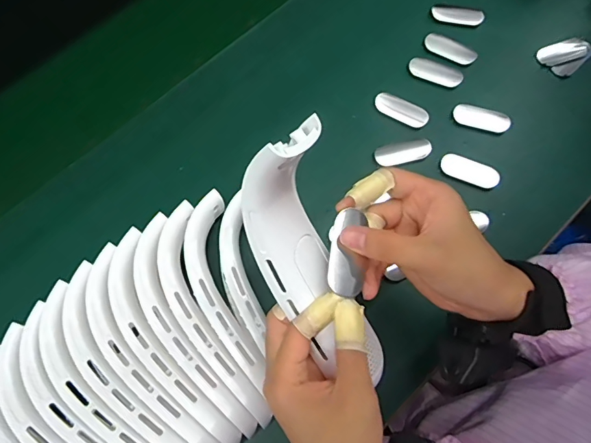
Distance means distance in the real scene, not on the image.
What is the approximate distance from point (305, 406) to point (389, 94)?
0.340 metres

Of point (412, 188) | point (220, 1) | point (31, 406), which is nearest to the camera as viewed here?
point (412, 188)

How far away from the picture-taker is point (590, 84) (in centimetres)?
47.9

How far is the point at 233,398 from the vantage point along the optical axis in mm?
342

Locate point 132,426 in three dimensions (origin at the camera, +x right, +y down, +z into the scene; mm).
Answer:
(-123, 155, 332)

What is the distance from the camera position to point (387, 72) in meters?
0.484

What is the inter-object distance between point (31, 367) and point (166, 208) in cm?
16.5

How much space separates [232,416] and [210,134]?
0.279m

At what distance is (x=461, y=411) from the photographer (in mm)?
362

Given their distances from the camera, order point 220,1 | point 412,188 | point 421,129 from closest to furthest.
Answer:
point 412,188 < point 421,129 < point 220,1

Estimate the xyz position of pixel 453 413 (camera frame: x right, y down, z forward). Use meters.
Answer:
(0.132, 0.161, 0.367)

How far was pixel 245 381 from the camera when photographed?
0.345 m

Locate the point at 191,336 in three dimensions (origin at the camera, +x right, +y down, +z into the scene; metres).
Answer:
(-0.084, 0.093, 0.353)

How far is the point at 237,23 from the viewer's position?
72.0 centimetres

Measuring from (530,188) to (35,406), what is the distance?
1.572 ft

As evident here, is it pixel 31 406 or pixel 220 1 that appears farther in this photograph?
pixel 220 1

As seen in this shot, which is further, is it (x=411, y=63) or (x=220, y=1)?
(x=220, y=1)

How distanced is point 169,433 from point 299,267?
0.171 meters

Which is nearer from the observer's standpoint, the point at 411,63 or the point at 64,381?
the point at 64,381

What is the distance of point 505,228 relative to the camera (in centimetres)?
43.3

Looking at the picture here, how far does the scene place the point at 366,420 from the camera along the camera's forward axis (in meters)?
0.255

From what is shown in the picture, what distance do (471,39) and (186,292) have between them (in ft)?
1.343

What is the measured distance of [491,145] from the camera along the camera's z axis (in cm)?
45.2
